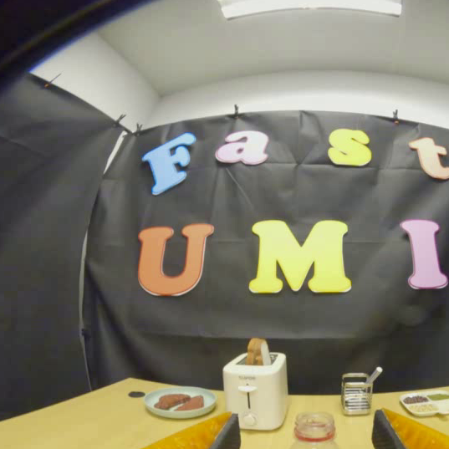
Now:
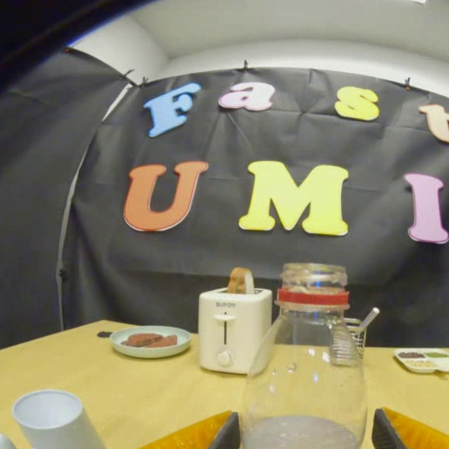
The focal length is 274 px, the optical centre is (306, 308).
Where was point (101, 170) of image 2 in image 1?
[110, 231]
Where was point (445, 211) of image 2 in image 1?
[442, 254]
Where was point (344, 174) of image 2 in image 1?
[343, 228]
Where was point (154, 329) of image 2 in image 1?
[181, 390]
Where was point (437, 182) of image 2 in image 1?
[433, 226]
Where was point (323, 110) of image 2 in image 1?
[317, 159]
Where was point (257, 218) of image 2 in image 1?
[265, 281]
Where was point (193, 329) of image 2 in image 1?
[217, 391]
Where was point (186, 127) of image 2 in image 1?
[187, 185]
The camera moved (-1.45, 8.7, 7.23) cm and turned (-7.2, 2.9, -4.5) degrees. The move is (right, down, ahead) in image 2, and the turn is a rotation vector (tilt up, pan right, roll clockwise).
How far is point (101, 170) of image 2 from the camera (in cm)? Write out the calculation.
In image 1: (110, 231)
Lens distortion: too large to triangulate
Estimated depth ≈ 72.9 cm
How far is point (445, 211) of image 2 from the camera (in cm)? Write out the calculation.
In image 1: (442, 254)
Lens distortion: too large to triangulate
Estimated depth ≈ 82.8 cm
